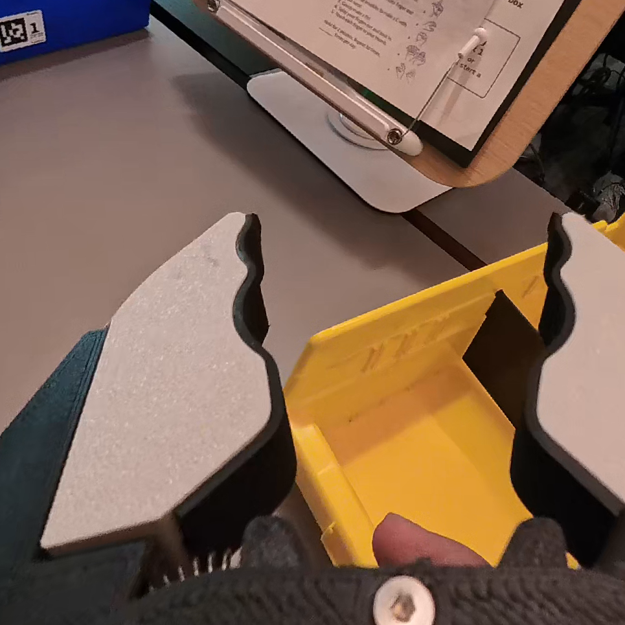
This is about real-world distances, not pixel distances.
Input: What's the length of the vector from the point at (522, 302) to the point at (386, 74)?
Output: 193 millimetres
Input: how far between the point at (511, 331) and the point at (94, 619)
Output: 299 millimetres
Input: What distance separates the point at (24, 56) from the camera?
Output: 489 millimetres
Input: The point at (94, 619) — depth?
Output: 62 millimetres
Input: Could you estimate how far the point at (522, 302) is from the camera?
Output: 359 millimetres
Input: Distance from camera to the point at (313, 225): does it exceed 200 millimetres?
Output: yes
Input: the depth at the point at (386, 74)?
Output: 355 millimetres
